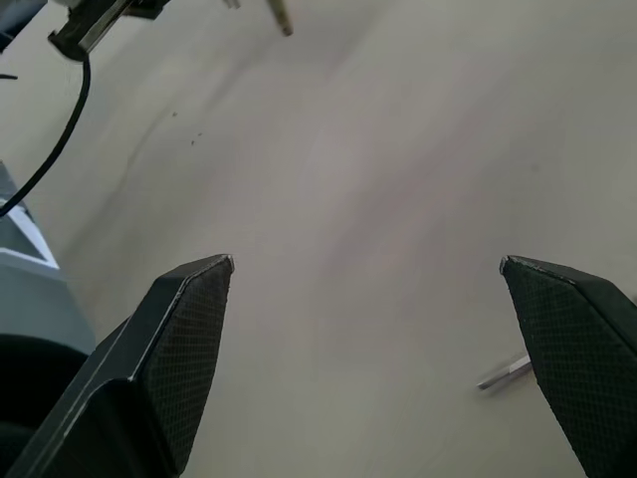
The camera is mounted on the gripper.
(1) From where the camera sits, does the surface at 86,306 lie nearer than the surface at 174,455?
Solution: No
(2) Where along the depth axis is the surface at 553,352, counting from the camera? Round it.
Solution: 8 centimeters
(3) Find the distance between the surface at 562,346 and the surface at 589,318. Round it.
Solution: 1 centimeter
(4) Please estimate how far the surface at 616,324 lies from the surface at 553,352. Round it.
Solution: 2 centimeters
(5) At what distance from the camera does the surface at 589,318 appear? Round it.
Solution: 7 centimeters
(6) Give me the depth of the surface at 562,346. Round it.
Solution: 8 centimeters
